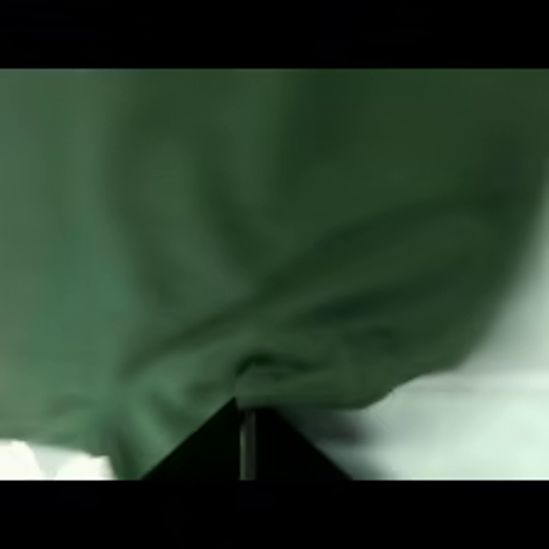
<question>Estimate the real-world distance between the spot at (511, 444) and the spot at (545, 420). In millimeters, please.</question>
<answer>15 mm</answer>
<question>what is distance of the spot at (528, 359) to the camera
[1] 157 mm
[2] 329 mm</question>
<answer>1</answer>
<question>If I'm looking through this camera, how far away is the spot at (481, 381)?
[1] 90 mm
[2] 26 mm
[3] 48 mm
[4] 169 mm</question>
<answer>4</answer>
<question>Can you tell how far the spot at (545, 420) is from the camera?
[1] 161 mm
[2] 47 mm
[3] 87 mm</question>
<answer>1</answer>
<question>which is nearer, the spot at (542, 349) or the spot at (452, 430)
[1] the spot at (452, 430)
[2] the spot at (542, 349)</question>
<answer>2</answer>
<question>Report the point-to-point distance between the spot at (420, 461) and the spot at (481, 381).
[1] 15 mm
[2] 43 mm
[3] 73 mm
[4] 25 mm</question>
<answer>2</answer>
